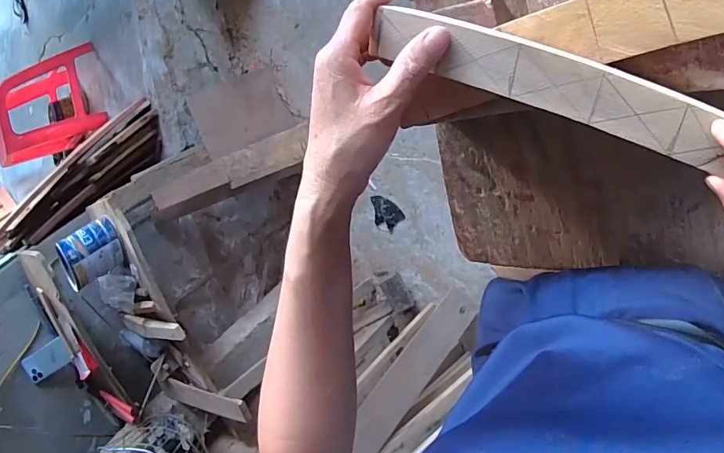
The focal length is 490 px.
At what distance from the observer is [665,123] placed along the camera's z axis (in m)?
0.224

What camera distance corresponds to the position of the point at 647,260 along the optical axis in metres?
0.332

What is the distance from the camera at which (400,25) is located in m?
0.290

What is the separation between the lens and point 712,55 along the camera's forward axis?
213 mm

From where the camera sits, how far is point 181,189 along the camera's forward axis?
4.506 feet

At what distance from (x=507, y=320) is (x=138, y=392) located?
121.0 centimetres

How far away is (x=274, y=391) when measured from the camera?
0.323 meters

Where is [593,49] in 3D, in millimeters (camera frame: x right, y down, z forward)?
(130, -106, 245)

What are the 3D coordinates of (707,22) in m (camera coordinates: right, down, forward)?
(0.182, -0.117, 0.198)

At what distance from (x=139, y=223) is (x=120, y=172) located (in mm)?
195

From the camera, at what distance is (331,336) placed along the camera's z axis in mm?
324

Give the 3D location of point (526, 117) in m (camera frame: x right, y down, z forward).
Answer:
(0.121, -0.083, 0.344)

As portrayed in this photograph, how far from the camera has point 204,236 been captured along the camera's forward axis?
1.718 m

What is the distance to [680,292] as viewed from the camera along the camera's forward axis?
272mm
